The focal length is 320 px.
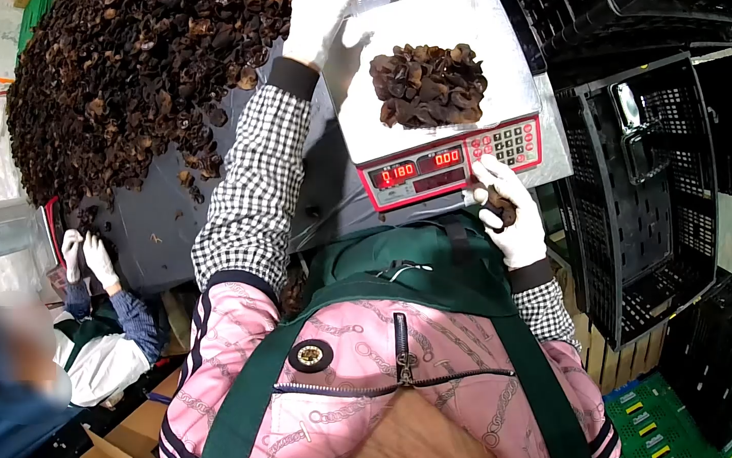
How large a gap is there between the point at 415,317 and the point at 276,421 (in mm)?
141

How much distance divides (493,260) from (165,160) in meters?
0.699

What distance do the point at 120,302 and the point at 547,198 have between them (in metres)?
1.524

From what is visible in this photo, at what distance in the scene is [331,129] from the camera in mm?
536

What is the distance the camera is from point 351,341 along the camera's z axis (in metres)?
0.223

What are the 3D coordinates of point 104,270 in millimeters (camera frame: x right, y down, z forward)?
(-727, 135, 645)

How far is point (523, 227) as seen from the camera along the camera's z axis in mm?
381

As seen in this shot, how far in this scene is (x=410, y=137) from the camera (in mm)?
417

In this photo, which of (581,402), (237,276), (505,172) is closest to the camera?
(581,402)

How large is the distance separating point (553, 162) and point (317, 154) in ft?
1.419

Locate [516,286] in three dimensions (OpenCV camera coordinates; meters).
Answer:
(0.213, 0.085, 0.405)

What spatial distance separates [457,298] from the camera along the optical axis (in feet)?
0.919

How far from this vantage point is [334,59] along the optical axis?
454 mm

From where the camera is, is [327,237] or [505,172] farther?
[327,237]

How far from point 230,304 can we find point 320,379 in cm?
11.1

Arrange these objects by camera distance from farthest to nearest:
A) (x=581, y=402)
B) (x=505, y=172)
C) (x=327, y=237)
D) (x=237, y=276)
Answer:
(x=327, y=237) → (x=505, y=172) → (x=237, y=276) → (x=581, y=402)

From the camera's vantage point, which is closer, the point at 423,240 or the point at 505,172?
the point at 505,172

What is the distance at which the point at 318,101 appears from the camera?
1.720 feet

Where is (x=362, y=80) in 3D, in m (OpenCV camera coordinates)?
(-0.004, -0.209, 0.410)

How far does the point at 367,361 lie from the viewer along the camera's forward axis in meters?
0.211

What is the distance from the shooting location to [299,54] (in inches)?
11.53

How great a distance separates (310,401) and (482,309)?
16.6 centimetres

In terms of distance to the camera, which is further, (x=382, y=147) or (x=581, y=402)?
(x=382, y=147)
